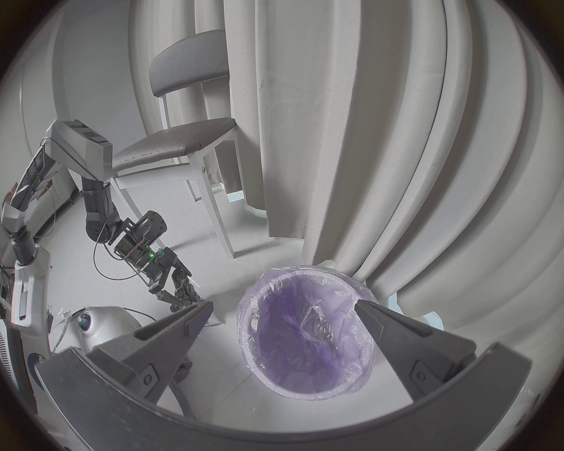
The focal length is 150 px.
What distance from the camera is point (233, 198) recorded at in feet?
2.856

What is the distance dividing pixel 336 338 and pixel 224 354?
32.4 centimetres

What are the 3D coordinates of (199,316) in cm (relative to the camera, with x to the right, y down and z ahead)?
(-4.5, 5.0, 7.1)

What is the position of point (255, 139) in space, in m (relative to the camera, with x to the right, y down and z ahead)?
(-0.095, -0.305, 0.505)

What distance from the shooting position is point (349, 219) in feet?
1.287

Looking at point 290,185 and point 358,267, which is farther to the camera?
point 290,185

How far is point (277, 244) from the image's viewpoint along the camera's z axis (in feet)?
2.103

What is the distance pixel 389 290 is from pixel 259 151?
603 mm

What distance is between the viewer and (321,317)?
32.4 cm

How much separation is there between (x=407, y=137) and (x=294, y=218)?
42.5cm

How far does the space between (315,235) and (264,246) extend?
0.902 feet

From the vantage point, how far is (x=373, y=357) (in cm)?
18.4

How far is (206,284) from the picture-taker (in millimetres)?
508

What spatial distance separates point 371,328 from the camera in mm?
71

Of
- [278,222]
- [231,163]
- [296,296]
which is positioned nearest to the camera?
[296,296]

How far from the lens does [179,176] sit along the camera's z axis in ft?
1.081

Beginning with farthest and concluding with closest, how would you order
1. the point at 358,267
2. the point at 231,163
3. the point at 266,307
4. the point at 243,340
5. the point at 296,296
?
the point at 231,163 > the point at 358,267 > the point at 296,296 > the point at 266,307 > the point at 243,340

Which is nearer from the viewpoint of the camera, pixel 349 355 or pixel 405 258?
pixel 349 355

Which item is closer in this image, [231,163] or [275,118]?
[275,118]

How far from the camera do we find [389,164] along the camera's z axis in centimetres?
20.7

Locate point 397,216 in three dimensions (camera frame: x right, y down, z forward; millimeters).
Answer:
(204, -16, 236)

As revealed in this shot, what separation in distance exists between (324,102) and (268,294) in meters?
0.423

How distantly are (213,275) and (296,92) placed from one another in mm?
621
